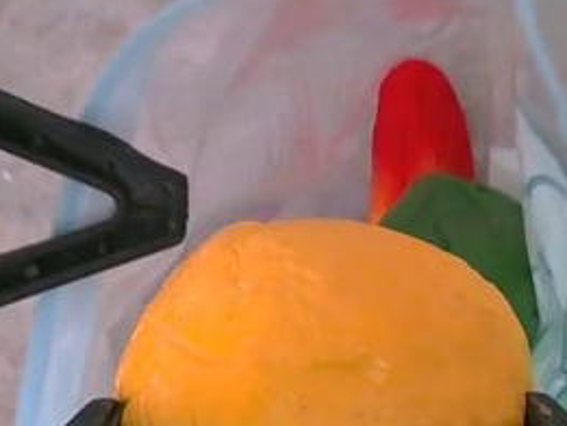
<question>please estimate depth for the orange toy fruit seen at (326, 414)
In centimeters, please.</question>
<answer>9.0 cm.</answer>
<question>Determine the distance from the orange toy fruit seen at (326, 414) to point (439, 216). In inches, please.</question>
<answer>10.1 in.</answer>
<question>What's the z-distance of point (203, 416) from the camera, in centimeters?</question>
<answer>9.2 cm.</answer>
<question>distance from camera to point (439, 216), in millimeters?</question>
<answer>338 mm.</answer>
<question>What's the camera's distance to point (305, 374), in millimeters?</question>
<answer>92 mm.</answer>
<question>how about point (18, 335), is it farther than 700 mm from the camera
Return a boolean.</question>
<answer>False</answer>
